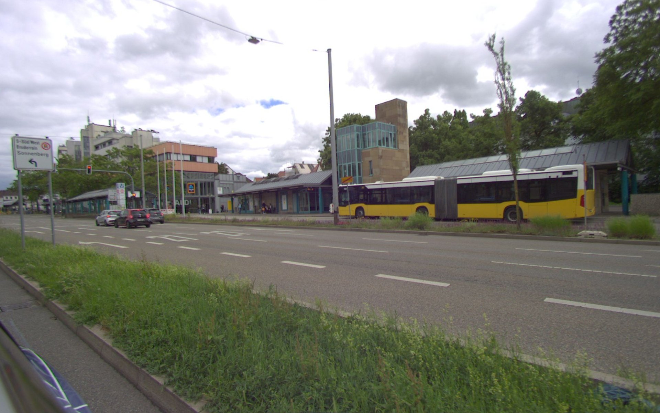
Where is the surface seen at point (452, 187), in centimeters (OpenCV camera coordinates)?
(836, -114, 2244)

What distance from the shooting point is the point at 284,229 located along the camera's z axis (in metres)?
19.8

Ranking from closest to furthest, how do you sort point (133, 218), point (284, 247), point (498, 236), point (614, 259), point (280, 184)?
point (614, 259), point (284, 247), point (498, 236), point (133, 218), point (280, 184)

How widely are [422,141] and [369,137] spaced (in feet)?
63.4

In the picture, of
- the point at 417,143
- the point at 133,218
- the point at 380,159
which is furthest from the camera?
the point at 417,143

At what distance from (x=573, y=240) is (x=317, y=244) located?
883cm

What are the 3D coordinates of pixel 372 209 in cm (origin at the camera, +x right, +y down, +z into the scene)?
(380, 30, 2747)

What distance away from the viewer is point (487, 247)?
1033 centimetres

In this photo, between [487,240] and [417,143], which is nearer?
[487,240]

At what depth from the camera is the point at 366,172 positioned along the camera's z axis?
34.6m

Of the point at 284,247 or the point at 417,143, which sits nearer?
the point at 284,247

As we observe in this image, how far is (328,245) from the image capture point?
38.0 ft

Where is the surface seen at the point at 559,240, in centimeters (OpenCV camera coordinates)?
(811, 119, 1186)

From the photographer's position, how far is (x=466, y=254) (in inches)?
354

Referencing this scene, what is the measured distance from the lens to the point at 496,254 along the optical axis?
896cm

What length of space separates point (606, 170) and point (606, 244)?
17.3 meters

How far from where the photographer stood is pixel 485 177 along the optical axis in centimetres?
2085

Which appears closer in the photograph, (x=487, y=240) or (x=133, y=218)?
(x=487, y=240)

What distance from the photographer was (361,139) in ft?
115

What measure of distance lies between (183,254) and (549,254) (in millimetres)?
9745

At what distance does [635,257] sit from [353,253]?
6.69 metres

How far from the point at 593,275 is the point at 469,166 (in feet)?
80.2

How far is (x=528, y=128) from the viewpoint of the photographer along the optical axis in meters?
42.2
